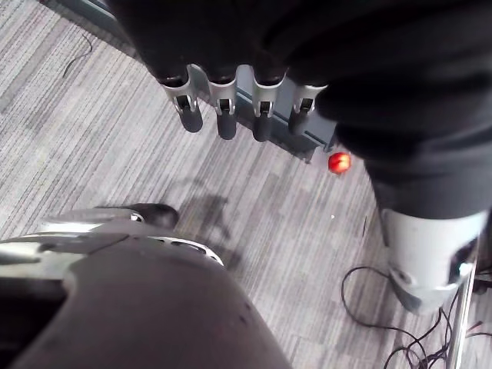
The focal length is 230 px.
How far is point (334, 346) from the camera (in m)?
0.696
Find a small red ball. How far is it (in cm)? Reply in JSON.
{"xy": [339, 162], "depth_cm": 71.4}
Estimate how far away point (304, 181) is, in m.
0.728
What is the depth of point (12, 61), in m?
0.517
